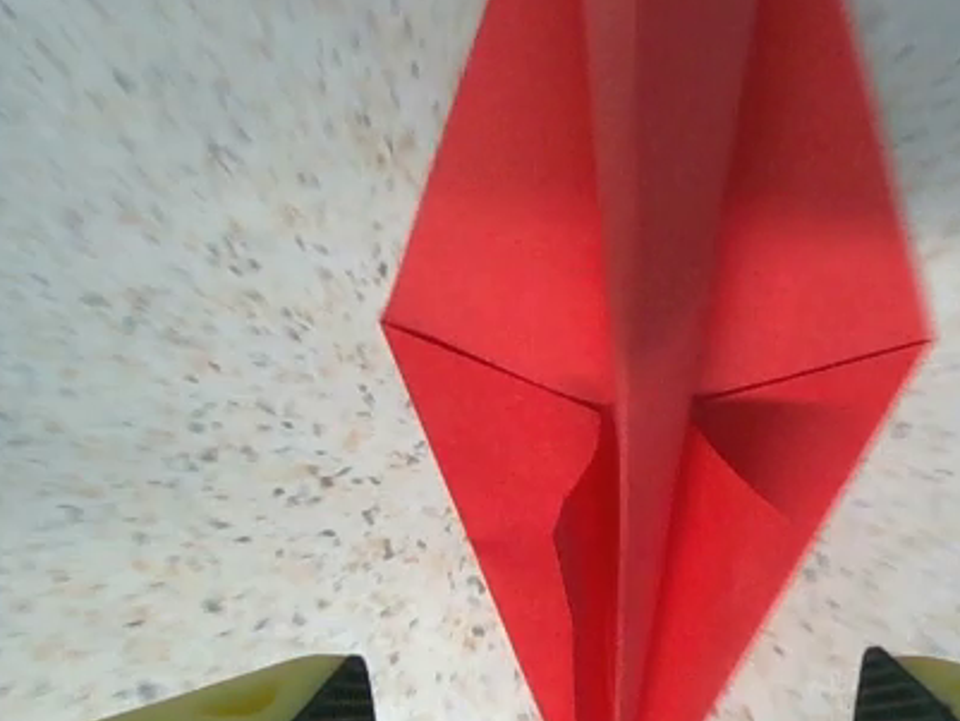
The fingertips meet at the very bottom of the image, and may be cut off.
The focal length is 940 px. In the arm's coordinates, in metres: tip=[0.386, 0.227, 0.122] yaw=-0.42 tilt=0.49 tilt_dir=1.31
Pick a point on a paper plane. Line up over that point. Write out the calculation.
Paper plane: at (649, 370)
Spot straight below the gripper: (658, 530)
Gap right in the picture ≈ -0.002 m
Gap up in the picture ≈ 0.033 m
Picture right, in the arm's axes = (cos(yaw), sin(yaw)) = (cos(-0.42), sin(-0.42)) = (0.913, -0.408)
Picture up, in the arm's axes = (-sin(yaw), cos(yaw)) = (0.408, 0.913)
Move = gap right × picture right + gap up × picture up = -0.002 × (0.913, -0.408) + 0.033 × (0.408, 0.913) = (0.012, 0.031) m
New position = tip + move = (0.386, 0.227) + (0.012, 0.031) = (0.398, 0.258) m
Distance to move = √(0.012² + 0.031²) = 0.033 m
Lined up before moving (within 0.02 m)? 0.033 ≥ 0.02, so no
